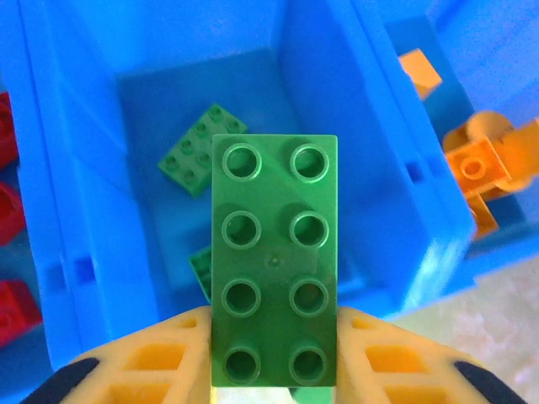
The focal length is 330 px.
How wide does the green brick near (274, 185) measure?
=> 3 cm.
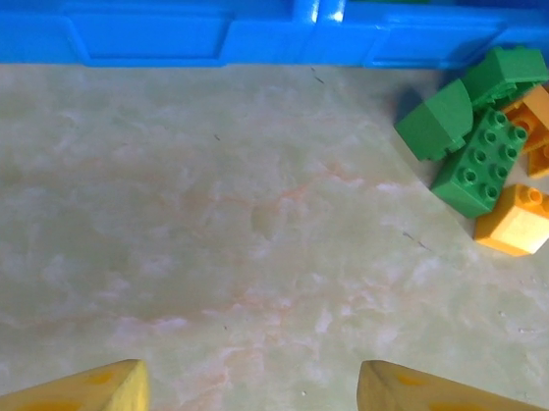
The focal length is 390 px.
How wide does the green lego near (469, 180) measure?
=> 3 cm.
